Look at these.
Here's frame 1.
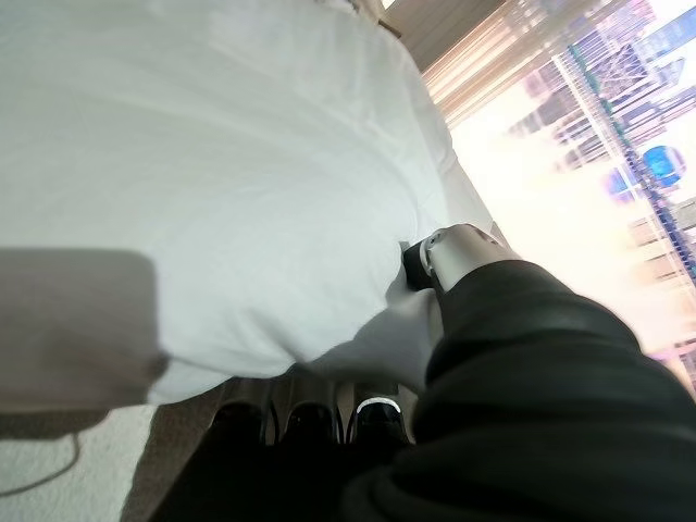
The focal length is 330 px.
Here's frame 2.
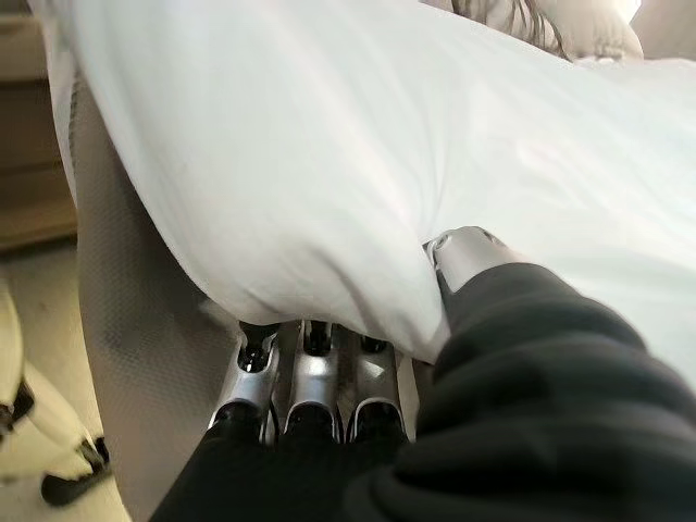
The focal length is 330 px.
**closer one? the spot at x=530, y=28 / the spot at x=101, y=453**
The spot at x=101, y=453

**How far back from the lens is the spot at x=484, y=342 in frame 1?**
0.054 meters

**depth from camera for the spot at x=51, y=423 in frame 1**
0.242 meters

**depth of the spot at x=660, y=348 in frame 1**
2.911 meters

